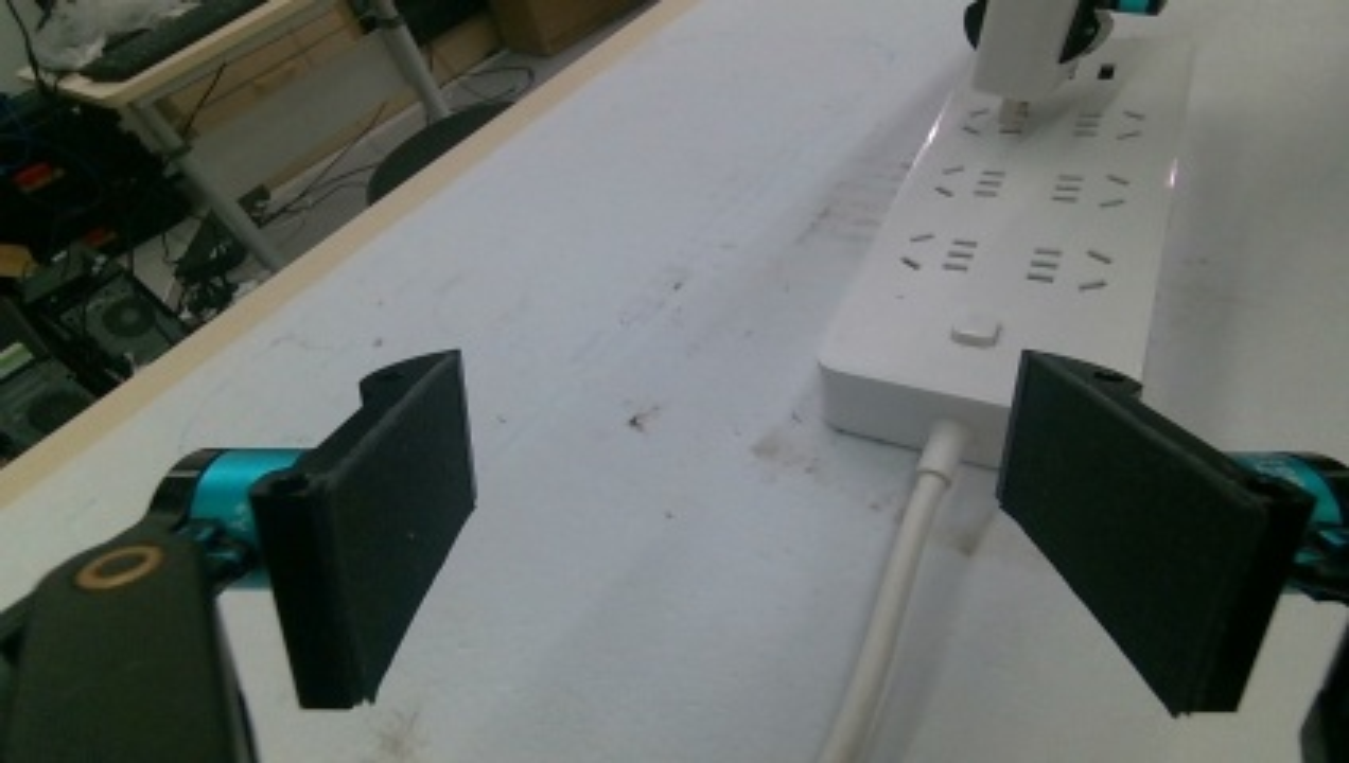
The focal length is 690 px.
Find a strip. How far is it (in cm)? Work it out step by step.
Position in the image: (1022, 259)
Edge pixels: (887, 216), (1159, 268)
Size in the image = sqrt((1159 - 887)^2 + (268 - 216)^2) = 277 px
Real size: about 8.6 cm
Depth = focal length * real size / size in the image = 690 * 8.6 / 277 = 21.4 cm
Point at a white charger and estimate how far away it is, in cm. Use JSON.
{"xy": [1029, 42], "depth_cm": 23.7}
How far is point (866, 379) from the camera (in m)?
0.204
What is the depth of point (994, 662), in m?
0.171
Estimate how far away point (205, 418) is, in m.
0.328
